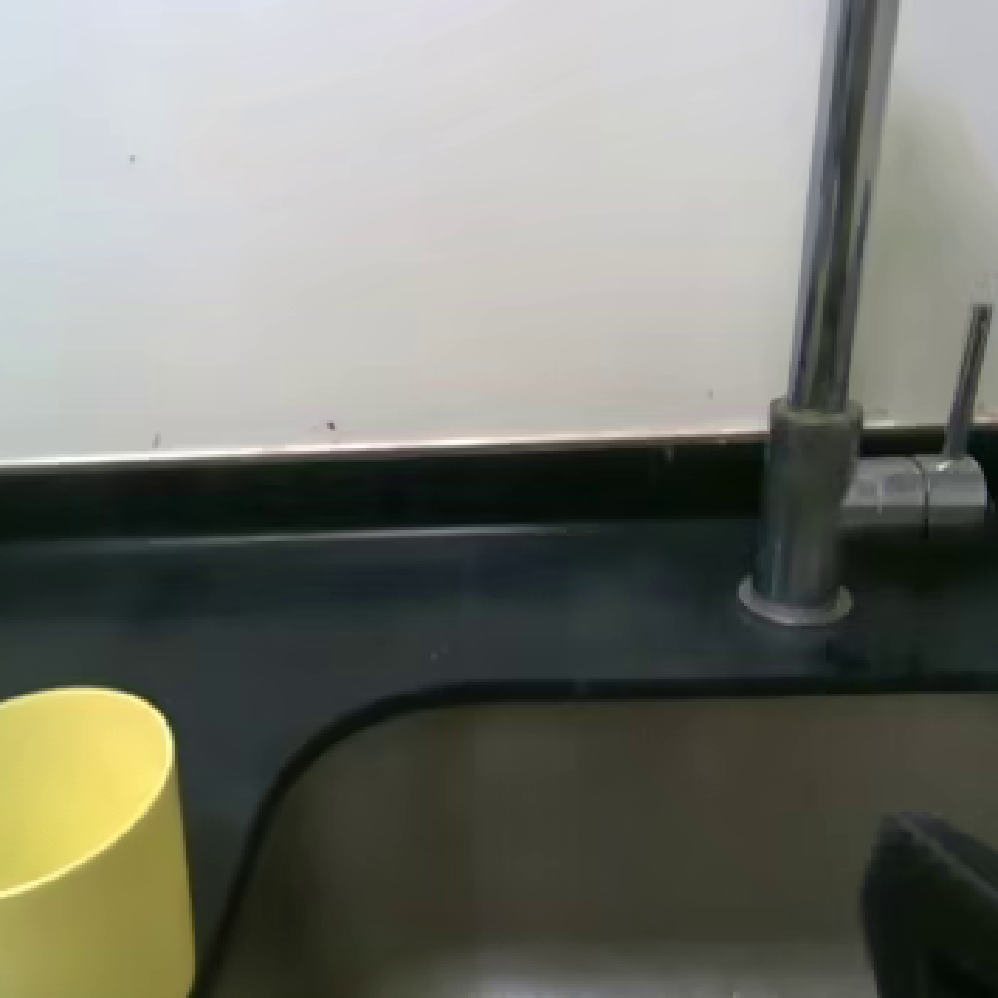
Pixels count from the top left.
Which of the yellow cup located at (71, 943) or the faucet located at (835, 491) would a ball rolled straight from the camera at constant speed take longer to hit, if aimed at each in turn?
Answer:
the faucet
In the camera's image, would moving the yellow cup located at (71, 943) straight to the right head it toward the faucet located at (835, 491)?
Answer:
yes
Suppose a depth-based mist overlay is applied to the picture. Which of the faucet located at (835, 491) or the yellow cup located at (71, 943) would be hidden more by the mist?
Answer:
the faucet
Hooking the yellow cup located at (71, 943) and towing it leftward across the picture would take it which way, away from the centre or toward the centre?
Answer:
away from the centre
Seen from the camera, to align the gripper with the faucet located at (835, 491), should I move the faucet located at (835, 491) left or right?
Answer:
left
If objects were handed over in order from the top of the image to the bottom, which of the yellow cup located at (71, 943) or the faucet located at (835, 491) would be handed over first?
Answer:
the faucet
